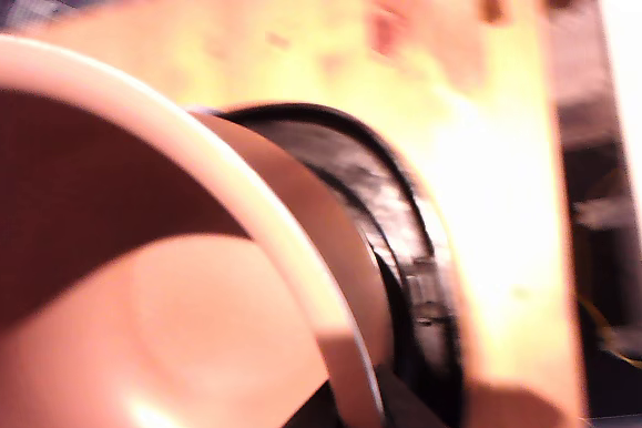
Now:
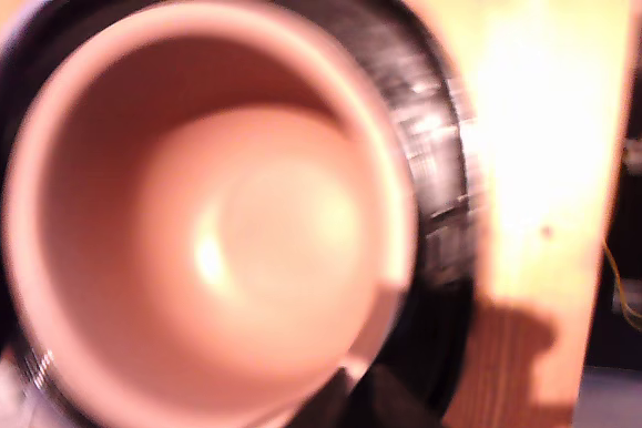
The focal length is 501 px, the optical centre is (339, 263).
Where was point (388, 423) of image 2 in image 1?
on the gripper
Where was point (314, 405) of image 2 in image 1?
on the gripper
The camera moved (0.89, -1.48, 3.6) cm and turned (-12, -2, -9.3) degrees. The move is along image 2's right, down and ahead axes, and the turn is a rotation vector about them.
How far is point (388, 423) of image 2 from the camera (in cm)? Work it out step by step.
In image 1: it moves with the camera, so can't triangulate
Estimated depth ≈ 10.3 cm
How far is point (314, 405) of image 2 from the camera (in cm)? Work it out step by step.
In image 1: it moves with the camera, so can't triangulate
Estimated depth ≈ 10.7 cm
